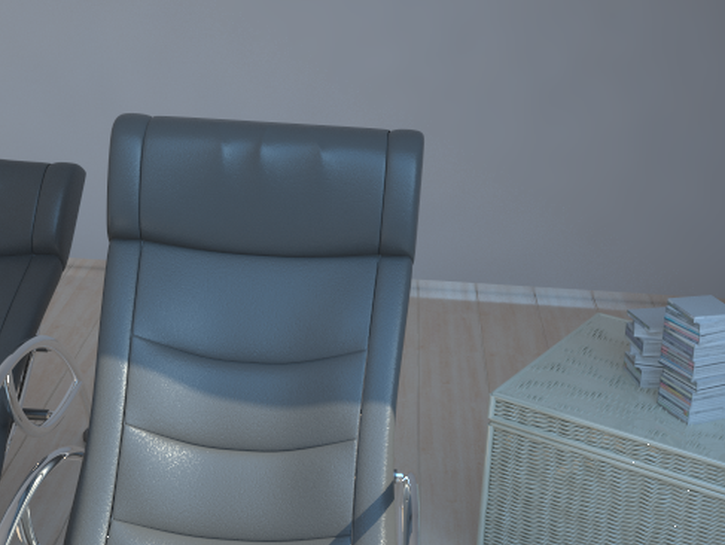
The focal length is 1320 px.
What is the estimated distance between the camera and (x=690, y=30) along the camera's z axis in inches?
207

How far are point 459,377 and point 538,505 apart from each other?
131cm

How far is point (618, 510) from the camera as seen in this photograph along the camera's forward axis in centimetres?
344

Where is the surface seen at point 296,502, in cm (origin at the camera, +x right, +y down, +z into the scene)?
(-14, 50, 292)

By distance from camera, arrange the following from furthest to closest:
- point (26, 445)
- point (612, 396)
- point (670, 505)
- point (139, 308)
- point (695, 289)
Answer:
point (695, 289) > point (26, 445) > point (612, 396) > point (670, 505) > point (139, 308)

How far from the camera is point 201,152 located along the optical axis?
3051 millimetres

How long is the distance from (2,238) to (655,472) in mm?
1869

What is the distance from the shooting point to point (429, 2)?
5261mm

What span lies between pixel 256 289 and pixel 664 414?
3.77 ft

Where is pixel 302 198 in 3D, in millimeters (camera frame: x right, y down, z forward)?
(-138, -172, 3060)

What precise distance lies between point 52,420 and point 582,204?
267 cm

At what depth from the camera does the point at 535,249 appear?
560 cm

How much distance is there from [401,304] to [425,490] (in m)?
1.19

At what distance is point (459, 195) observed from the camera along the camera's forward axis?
18.2ft

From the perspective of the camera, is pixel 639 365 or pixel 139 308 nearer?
pixel 139 308

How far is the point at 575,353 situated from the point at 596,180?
1819 millimetres

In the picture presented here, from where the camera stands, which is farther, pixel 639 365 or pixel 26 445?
pixel 26 445

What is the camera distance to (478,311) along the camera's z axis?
5.46 m

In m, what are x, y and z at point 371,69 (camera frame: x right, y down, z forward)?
(0.04, -0.83, 5.37)

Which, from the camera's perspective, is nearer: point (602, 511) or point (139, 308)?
point (139, 308)

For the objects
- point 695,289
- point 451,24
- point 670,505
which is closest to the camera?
point 670,505

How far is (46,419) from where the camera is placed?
367 cm

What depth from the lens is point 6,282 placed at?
11.9 ft
